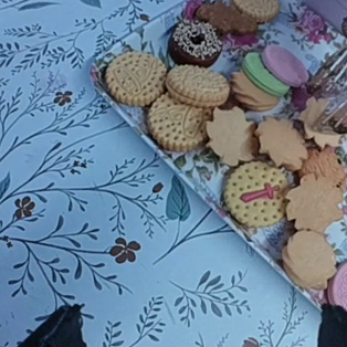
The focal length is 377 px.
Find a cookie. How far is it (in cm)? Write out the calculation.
Pixel: (270, 174)
Edges: (222, 194), (284, 194)
Size in pixels = 284 - 222 = 62 px
Physical size ≈ 4.4 cm
Depth = focal length · physical size / size in pixels = 377 · 4.4 / 62 = 26.8 cm
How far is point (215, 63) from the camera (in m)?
0.31
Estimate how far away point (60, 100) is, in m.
0.28
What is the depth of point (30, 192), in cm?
24.2
